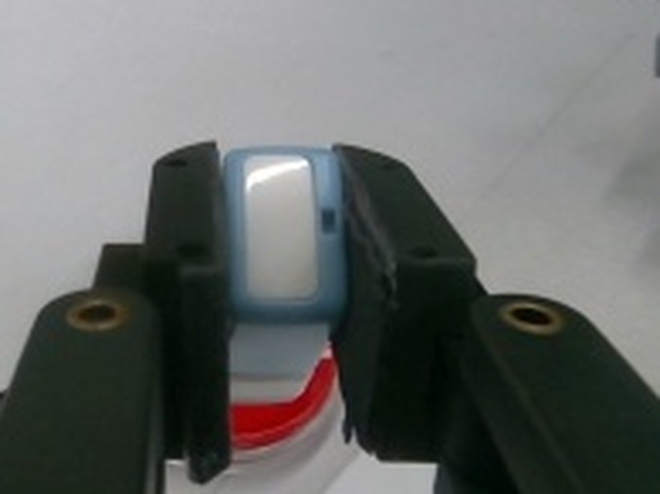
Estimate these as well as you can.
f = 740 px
Taking the spot at pixel (x=181, y=296) as the reference, the red dish at (x=275, y=417) is farther away by 13 centimetres.
The segment joining the red dish at (x=275, y=417) and the spot at pixel (x=170, y=272) has a length of 14 centimetres.
When the spot at pixel (x=516, y=394) and the spot at pixel (x=350, y=285) are compared by distance to the camera, the closer is the spot at pixel (x=516, y=394).
Of the spot at pixel (x=502, y=69) and the spot at pixel (x=522, y=343), the one in front from the camera's view is the spot at pixel (x=522, y=343).
distance from the spot at pixel (x=516, y=394) to the spot at pixel (x=350, y=285) is roughly 4 centimetres
Of the spot at pixel (x=45, y=106) and the spot at pixel (x=170, y=272), the one sitting further away is the spot at pixel (x=45, y=106).
The spot at pixel (x=181, y=296) and the spot at pixel (x=522, y=343) sit about 4 centimetres from each other.
